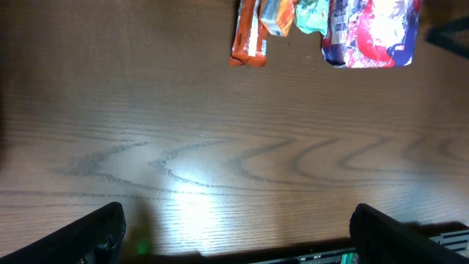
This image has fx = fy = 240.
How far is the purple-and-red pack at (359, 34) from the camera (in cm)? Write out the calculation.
Actual size ≈ 12.6 cm
Opposite edges: (327, 34), (416, 34)
Size in pixels = 416 - 327 = 89 px
Distance from the camera = focal length · actual size / size in pixels = 240 · 12.6 / 89 = 34.0 cm
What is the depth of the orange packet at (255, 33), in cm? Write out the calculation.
Actual size ≈ 4.0 cm
Opposite edges: (236, 32), (267, 34)
Size in pixels = √((267 - 236)² + (34 - 32)²) = 31 px
Distance from the camera = focal length · actual size / size in pixels = 240 · 4.0 / 31 = 31.0 cm
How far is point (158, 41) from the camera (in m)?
0.305
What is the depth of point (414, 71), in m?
0.411
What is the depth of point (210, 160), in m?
0.360
